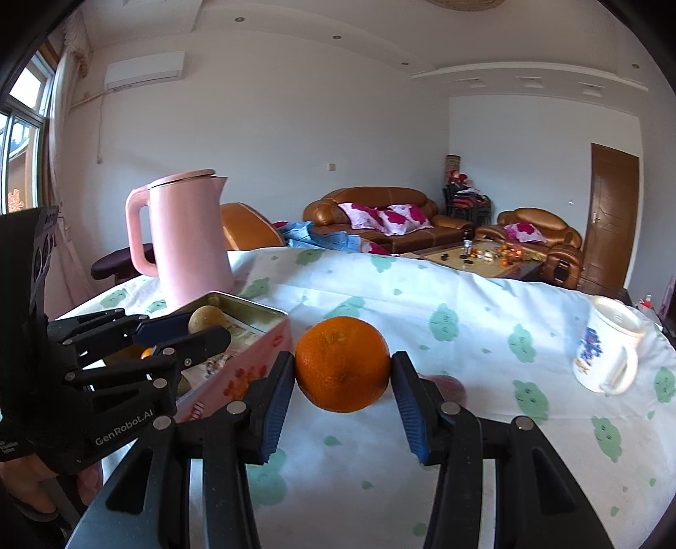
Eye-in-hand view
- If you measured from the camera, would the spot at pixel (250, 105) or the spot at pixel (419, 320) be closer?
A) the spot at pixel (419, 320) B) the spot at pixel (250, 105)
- A)
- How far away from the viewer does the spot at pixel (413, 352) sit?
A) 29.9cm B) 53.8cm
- A)
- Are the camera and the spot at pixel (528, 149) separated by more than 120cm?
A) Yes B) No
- A)
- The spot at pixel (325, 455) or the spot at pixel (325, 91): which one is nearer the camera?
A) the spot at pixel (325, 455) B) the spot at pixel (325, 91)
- A)
